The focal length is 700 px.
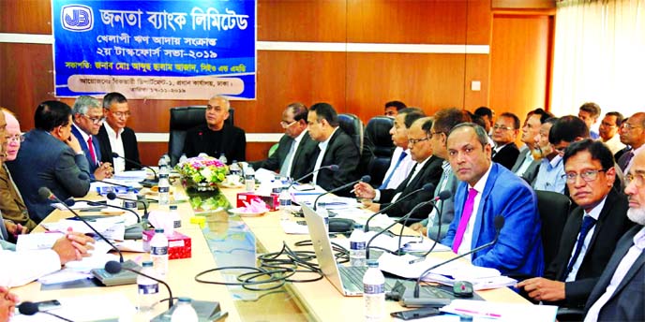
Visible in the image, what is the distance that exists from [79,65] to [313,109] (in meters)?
2.96

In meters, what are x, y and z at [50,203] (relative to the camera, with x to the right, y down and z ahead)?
(-1.58, 0.25, 4.04)

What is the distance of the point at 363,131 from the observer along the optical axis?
19.4 ft

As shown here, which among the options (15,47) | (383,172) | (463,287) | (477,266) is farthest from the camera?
(15,47)

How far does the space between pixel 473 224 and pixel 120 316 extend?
170 centimetres

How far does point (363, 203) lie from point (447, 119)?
2.31ft

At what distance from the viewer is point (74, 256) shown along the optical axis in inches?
96.3

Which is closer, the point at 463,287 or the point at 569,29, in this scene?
the point at 463,287

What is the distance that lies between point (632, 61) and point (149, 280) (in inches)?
243

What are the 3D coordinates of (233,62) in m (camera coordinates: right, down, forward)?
(-0.94, -1.05, 7.40)

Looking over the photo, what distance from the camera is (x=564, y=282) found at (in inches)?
99.5

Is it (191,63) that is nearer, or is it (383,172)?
(383,172)

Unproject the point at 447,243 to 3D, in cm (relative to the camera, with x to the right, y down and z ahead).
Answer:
(59, 39, 331)

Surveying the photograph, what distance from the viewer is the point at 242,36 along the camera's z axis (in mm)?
7391

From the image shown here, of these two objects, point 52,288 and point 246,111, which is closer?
point 52,288

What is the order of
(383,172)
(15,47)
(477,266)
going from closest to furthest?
(477,266), (383,172), (15,47)

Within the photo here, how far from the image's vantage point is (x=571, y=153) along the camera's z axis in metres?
2.73

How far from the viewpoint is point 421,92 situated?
25.8 ft

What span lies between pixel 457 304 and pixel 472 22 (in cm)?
628

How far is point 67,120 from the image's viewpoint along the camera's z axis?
4285 mm

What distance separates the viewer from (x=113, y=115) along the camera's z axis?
6004mm

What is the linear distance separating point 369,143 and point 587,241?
137 inches

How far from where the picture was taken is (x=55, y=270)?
2.38m
